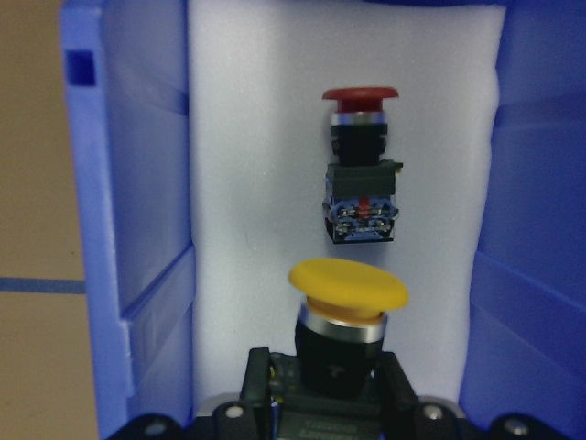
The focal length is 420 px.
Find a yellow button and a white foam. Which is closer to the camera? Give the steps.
Yellow button: pixel (344, 283), depth: about 14.0 cm
White foam: pixel (267, 57), depth: about 23.1 cm
Depths: 14.0 < 23.1
Answer: yellow button
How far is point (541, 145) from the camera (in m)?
0.198
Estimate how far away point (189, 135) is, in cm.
23.6
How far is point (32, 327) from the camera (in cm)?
28.4
